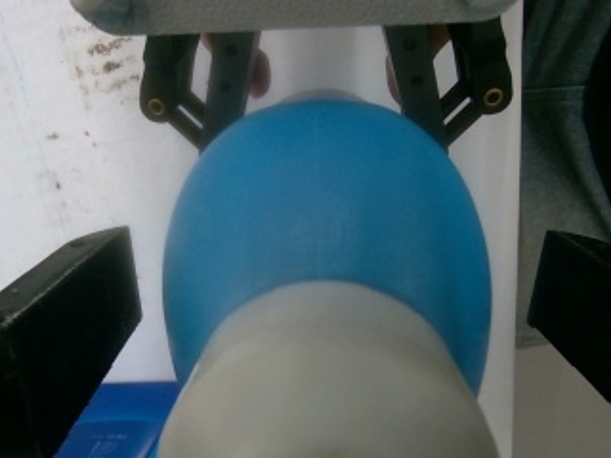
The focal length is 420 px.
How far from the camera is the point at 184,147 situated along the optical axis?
0.26m

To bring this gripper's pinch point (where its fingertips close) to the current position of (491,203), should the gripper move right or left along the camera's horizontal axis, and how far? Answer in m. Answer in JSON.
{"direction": "right", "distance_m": 0.109}

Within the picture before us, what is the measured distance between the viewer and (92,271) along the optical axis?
80 mm

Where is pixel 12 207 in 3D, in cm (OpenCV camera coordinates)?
(-19.9, -1.5, 27.3)

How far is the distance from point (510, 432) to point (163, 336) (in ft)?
0.85

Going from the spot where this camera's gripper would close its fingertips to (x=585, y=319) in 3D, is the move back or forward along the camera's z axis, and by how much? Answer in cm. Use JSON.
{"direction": "back", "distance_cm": 3.1}

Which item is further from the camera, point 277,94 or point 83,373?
point 277,94

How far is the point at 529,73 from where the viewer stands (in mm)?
346

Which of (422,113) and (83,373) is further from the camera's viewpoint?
(422,113)

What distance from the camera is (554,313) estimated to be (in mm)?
92

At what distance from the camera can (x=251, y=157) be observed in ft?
0.32

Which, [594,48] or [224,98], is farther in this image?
[594,48]

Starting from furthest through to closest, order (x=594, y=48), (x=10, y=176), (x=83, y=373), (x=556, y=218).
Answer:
(x=556, y=218), (x=594, y=48), (x=10, y=176), (x=83, y=373)

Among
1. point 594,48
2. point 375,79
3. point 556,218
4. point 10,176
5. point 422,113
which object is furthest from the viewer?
point 556,218

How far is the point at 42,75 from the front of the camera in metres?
0.25

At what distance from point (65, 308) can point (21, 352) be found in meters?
0.01

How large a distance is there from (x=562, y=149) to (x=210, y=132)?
326 millimetres

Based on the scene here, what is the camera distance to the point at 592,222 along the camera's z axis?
1.137ft

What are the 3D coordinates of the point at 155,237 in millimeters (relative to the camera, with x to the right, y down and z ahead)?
(-101, 6, 274)

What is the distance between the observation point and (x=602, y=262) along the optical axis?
79 mm

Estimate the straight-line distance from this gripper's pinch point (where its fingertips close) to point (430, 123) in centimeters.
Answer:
4.8

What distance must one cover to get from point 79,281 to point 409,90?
0.09 meters

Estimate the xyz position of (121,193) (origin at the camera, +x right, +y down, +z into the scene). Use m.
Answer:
(-0.121, -0.023, 0.268)

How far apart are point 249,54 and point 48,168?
0.21 meters

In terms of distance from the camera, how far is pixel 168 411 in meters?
0.27

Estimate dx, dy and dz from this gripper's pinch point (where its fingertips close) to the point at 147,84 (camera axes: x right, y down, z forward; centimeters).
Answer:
(-5.2, -5.0, 0.5)

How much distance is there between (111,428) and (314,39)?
26.9cm
